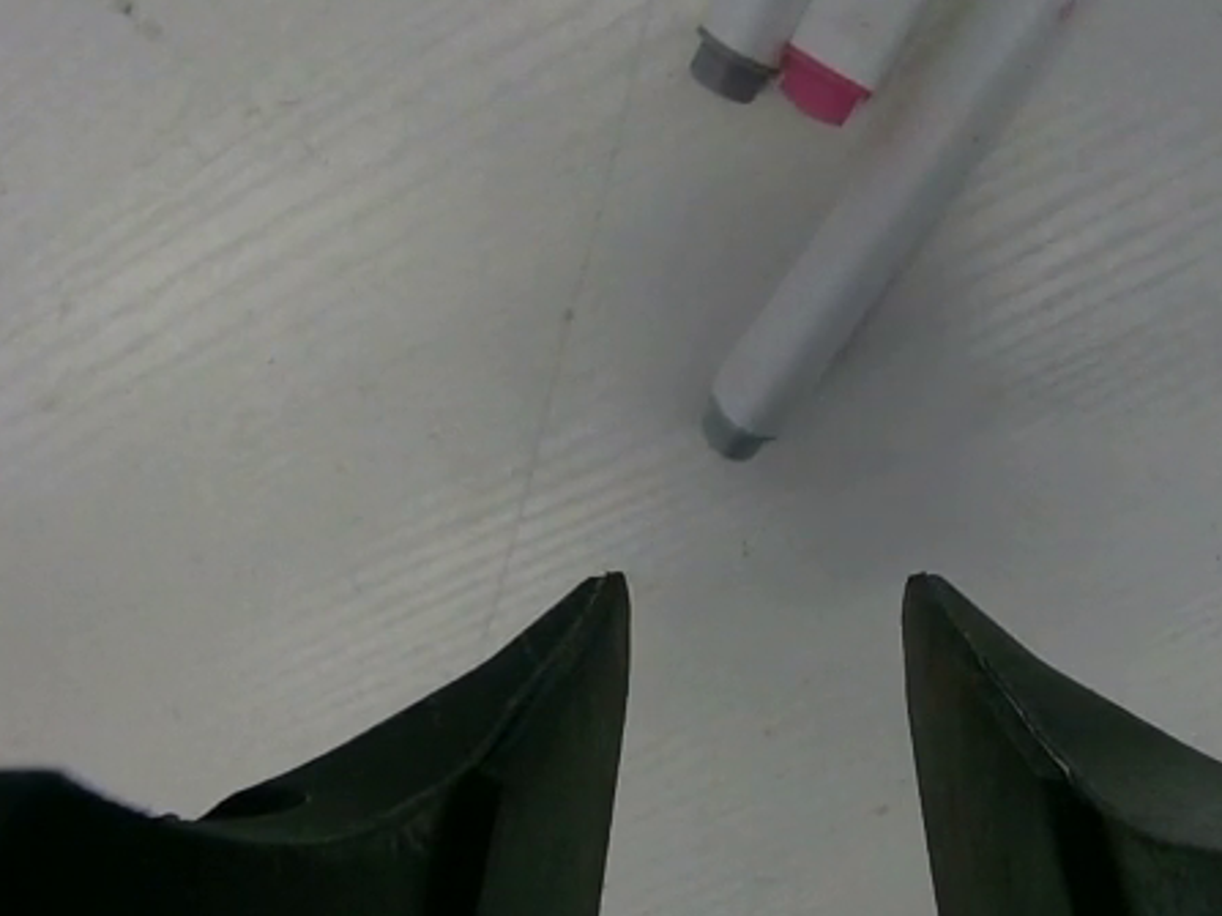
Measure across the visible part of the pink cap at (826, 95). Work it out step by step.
Actual span ≈ 1.1 cm
Edge pixels: (783, 71), (855, 111)
Span in the image = √((855 − 783)² + (111 − 71)²) = 82 px
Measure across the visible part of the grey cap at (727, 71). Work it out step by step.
Actual span ≈ 1.0 cm
Edge pixels: (695, 54), (760, 89)
Span in the image = √((760 − 695)² + (89 − 54)²) = 74 px
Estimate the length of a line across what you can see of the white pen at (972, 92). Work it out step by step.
Actual span ≈ 1.3 cm
Edge pixels: (932, 65), (1009, 117)
Span in the image = √((1009 − 932)² + (117 − 65)²) = 93 px
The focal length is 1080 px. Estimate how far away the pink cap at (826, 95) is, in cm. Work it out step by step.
Distance from the camera = focal length × actual span ÷ span in the image = 1080 × 1.1 ÷ 82 = 14.5 cm
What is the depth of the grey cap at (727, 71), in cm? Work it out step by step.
Distance from the camera = focal length × actual span ÷ span in the image = 1080 × 1.0 ÷ 74 = 14.6 cm
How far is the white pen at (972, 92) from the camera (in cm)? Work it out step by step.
Distance from the camera = focal length × actual span ÷ span in the image = 1080 × 1.3 ÷ 93 = 15.1 cm
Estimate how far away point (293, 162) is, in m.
0.162
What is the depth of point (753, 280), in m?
0.167
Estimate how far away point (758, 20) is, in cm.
14.6
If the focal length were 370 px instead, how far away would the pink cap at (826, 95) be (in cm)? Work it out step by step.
Distance from the camera = focal length × actual span ÷ span in the image = 370 × 1.1 ÷ 82 = 5.0 cm
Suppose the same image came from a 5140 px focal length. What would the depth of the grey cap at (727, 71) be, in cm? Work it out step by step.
Distance from the camera = focal length × actual span ÷ span in the image = 5140 × 1.0 ÷ 74 = 69.5 cm
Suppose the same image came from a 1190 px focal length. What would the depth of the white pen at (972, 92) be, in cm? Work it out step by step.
Distance from the camera = focal length × actual span ÷ span in the image = 1190 × 1.3 ÷ 93 = 16.6 cm
